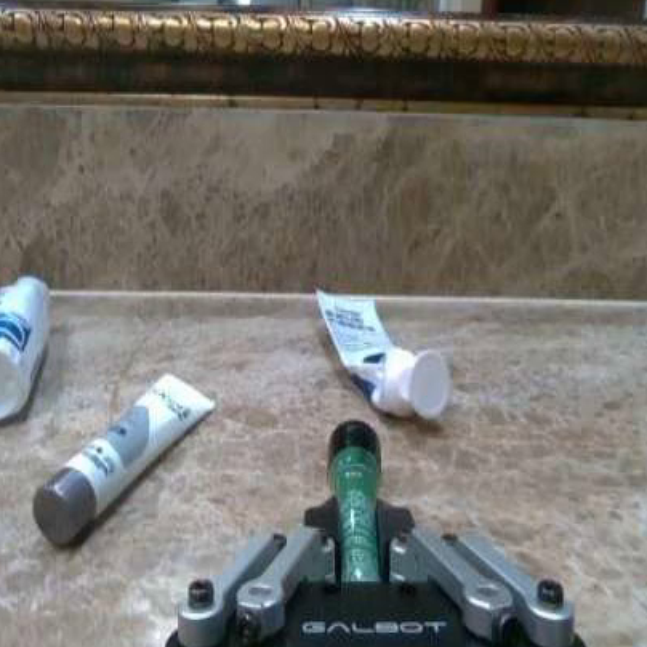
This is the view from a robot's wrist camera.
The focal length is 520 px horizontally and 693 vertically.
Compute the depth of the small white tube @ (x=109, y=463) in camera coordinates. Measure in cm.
23.3
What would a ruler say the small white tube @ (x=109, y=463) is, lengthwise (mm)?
109
